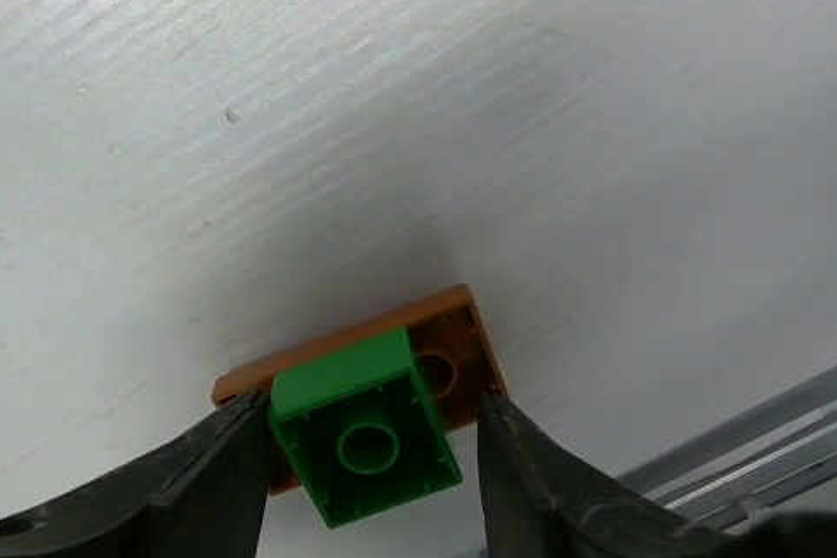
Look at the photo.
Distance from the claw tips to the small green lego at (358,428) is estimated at 0.6 cm.
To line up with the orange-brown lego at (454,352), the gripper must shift right.
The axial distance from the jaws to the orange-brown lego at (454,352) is 1.6 cm.
